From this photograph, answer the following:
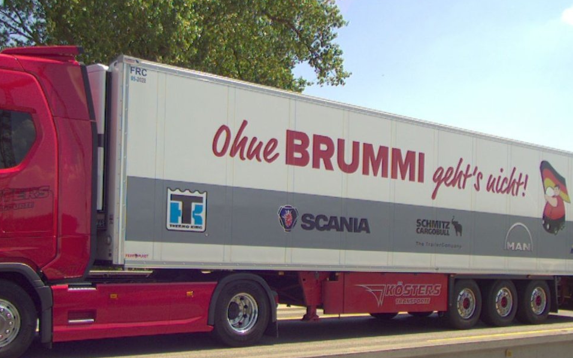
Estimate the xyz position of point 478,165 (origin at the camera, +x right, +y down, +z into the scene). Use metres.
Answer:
(3.88, -0.22, 13.03)

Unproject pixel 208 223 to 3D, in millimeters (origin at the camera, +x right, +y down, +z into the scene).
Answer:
(-1185, 630, 8773)

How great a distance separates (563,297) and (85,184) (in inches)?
509

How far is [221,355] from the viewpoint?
7854 millimetres

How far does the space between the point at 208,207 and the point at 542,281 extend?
9.27m

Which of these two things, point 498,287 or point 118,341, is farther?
point 498,287

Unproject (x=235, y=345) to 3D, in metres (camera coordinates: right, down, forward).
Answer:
(-0.77, 2.39, 8.63)

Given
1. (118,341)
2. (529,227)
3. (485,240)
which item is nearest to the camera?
(118,341)

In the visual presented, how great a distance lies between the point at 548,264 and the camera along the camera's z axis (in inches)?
569

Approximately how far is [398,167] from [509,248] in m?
3.80

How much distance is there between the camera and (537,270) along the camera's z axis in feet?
47.1

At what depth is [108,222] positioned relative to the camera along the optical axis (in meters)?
8.14

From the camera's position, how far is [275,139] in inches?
388

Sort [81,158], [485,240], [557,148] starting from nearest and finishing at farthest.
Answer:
[81,158], [485,240], [557,148]

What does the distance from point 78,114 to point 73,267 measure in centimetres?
197

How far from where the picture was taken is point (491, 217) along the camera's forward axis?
13.3 m

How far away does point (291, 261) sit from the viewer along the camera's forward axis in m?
9.80

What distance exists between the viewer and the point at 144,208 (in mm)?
8153

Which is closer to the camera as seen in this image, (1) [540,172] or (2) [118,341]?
(2) [118,341]

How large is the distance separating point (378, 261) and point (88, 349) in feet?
18.4

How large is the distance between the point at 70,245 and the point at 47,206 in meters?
0.59

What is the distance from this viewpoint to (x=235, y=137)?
9337 mm
